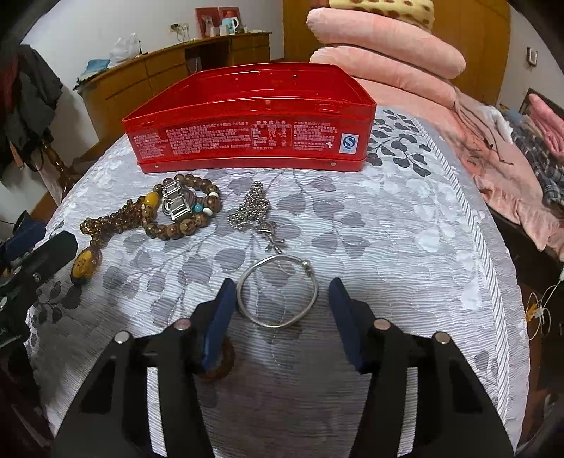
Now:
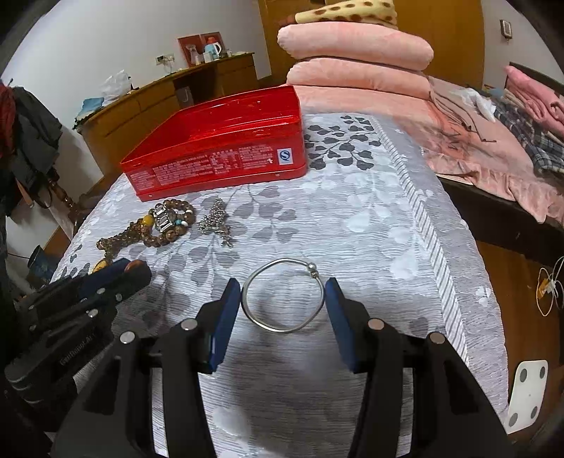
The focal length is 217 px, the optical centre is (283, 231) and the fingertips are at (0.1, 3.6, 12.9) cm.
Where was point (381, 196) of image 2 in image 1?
[444, 211]
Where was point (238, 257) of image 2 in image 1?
[294, 271]
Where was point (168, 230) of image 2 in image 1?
[184, 219]
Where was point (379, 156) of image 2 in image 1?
[432, 163]
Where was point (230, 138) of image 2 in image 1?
[287, 106]
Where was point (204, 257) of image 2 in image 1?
[240, 266]
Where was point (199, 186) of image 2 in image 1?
[225, 161]
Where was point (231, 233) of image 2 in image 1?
[278, 234]
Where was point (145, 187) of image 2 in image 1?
[150, 155]
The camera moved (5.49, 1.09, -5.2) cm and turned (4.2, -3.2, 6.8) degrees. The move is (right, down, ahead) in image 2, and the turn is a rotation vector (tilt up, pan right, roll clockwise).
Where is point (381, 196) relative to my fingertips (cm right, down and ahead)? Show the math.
Same point in image 1: (444, 211)
Lens distortion: too large to triangulate
Depth by eye ≈ 20.5 cm
Right of the camera ≈ 10.1 cm
Down from the camera ≈ -3.6 cm
Offset = (right, down, depth) - fingertips = (10.1, -3.6, 20.5) - (0.1, 3.6, 12.9) = (10.0, -7.2, 7.6) cm
Is that point where the fingertips would close? no
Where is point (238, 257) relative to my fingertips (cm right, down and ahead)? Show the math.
Same point in image 1: (294, 271)
Lens distortion: small
Without the rotation = (294, 271) rotated by (-4.2, 3.2, -6.8) degrees = (312, 286)
Shift in x = 312 - 238 = 74 px
Pixels from centre = 312 - 283 = 29 px
Depth = (focal length * move right - pixels from centre * move ahead) / shift = (217 * 5.49 - 29 * (-5.2)) / 74 = (1191.33 - (-150.8)) / 74 = 1342.13 / 74 = 18.1 cm
Right of the camera = (x - centre x) * depth / focal length = (238 - 283) * 18.1 / 217 = -3.8 cm
Down from the camera = (y - centre y) * depth / focal length = (257 - 231) * 18.1 / 217 = 2.2 cm
Offset = (right, down, depth) - fingertips = (-3.8, 2.2, 18.1) - (0.1, 3.6, 12.9) = (-3.9, -1.4, 5.2) cm
Is that point where the fingertips would close? no
